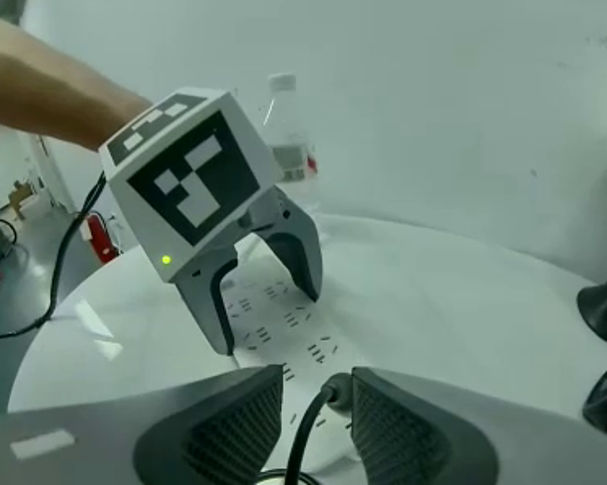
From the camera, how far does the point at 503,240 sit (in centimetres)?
30.7

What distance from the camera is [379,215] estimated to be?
405 millimetres

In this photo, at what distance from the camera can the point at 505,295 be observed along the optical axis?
241mm

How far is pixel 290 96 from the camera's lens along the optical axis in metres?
0.246

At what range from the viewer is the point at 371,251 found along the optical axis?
0.337m

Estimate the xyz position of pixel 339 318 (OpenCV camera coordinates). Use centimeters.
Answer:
(3.7, 8.0, 25.2)

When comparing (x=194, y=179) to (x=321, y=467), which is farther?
(x=321, y=467)

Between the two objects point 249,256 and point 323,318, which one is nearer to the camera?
point 323,318

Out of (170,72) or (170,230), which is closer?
(170,230)

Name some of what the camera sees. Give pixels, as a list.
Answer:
- plug (336, 399)

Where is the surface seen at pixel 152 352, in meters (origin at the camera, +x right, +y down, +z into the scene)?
(-0.167, 0.119, 0.235)

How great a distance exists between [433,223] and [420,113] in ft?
0.556

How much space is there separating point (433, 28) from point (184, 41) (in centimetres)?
47.0

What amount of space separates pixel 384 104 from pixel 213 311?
1.078 feet

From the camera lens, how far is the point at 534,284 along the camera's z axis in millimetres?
246

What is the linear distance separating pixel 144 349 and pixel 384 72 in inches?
17.74

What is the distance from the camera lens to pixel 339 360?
0.608ft

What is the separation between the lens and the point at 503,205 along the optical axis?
0.285 meters
